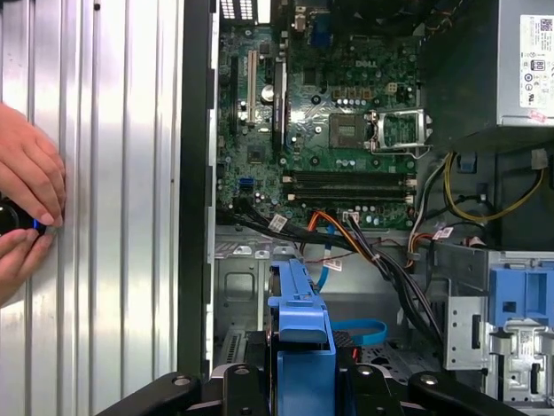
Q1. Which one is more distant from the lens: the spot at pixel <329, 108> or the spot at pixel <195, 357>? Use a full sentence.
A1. Seen from the camera, of the spot at pixel <329, 108> and the spot at pixel <195, 357> the further one is the spot at pixel <329, 108>.

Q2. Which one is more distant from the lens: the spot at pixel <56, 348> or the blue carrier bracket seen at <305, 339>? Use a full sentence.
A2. Seen from the camera, of the spot at pixel <56, 348> and the blue carrier bracket seen at <305, 339> the further one is the spot at pixel <56, 348>.

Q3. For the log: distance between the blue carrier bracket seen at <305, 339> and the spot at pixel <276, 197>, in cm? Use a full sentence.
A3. The 3D distance between the blue carrier bracket seen at <305, 339> and the spot at pixel <276, 197> comes to 30.1cm.

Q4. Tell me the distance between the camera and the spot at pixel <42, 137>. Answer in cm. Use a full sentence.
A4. In camera coordinates, the spot at pixel <42, 137> has a depth of 42.6cm.

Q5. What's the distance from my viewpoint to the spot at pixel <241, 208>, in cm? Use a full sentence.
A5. The estimated depth of the spot at pixel <241, 208> from the camera is 38.0cm.

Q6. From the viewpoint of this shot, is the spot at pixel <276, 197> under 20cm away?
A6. no

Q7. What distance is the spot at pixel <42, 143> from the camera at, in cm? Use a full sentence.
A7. The distance between the lens and the spot at pixel <42, 143> is 41.8cm.

